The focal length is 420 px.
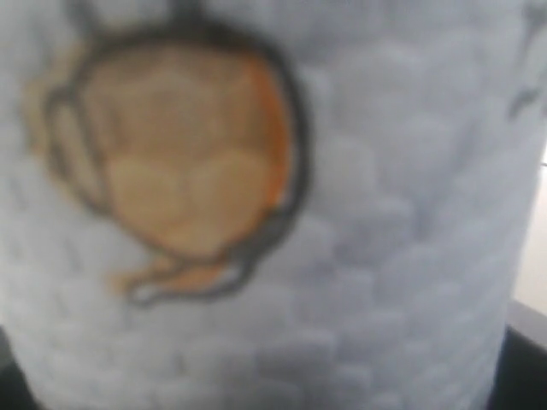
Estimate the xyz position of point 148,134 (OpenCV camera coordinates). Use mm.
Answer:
(-14, -6, 48)

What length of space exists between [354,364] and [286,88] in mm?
39

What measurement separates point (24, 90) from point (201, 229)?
0.083 feet

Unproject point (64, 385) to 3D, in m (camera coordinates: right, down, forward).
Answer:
(-0.031, 0.030, 0.063)

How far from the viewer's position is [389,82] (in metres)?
0.05

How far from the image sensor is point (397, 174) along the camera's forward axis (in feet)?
0.17

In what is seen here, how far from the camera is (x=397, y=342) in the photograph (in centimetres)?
5.9

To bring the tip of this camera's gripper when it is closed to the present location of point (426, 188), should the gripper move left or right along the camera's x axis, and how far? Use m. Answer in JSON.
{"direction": "right", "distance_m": 0.018}

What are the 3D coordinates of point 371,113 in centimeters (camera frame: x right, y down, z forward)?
(1.1, -0.8, 4.8)

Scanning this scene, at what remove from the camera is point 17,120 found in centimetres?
4.9

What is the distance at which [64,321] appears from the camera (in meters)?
0.06

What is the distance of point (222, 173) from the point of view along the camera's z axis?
0.164 feet

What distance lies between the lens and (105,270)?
0.05m

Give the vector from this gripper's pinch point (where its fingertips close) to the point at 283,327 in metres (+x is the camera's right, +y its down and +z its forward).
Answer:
(0.000, -0.013, -0.064)

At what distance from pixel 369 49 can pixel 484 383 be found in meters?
0.06

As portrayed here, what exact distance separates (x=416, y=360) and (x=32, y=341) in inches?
2.22

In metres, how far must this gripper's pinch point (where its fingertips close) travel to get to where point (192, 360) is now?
0.07

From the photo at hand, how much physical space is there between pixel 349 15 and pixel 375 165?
1.7 cm

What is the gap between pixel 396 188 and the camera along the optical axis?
5.2 centimetres

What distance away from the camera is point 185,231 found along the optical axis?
5.2 centimetres
